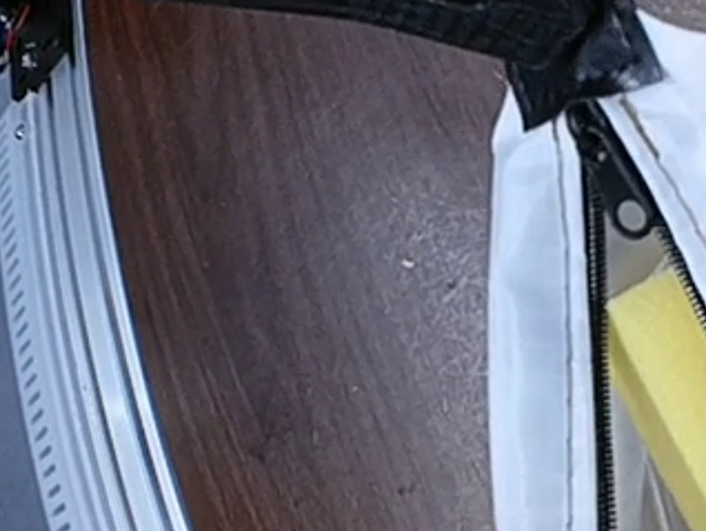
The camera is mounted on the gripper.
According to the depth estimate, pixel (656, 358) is 11 cm from the camera.
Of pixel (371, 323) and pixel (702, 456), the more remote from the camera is pixel (371, 323).
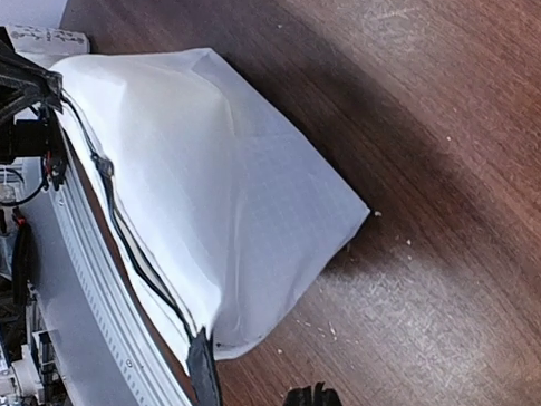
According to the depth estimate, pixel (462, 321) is 16 cm from the camera.
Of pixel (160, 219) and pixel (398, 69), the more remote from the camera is pixel (398, 69).
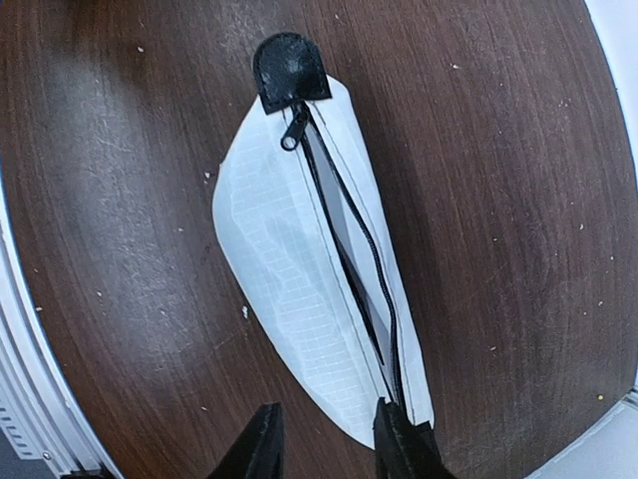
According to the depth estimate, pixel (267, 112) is 14 cm from the camera.
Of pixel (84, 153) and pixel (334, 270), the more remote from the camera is pixel (84, 153).
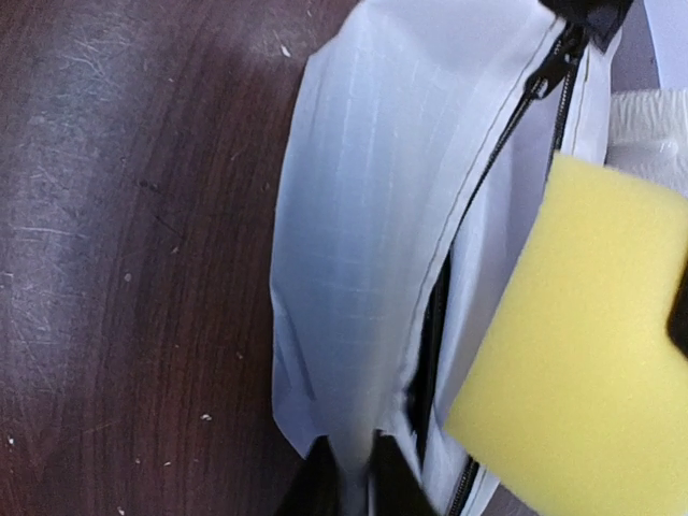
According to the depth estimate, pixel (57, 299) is 10 cm from the camera.
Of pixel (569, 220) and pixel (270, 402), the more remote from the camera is pixel (270, 402).
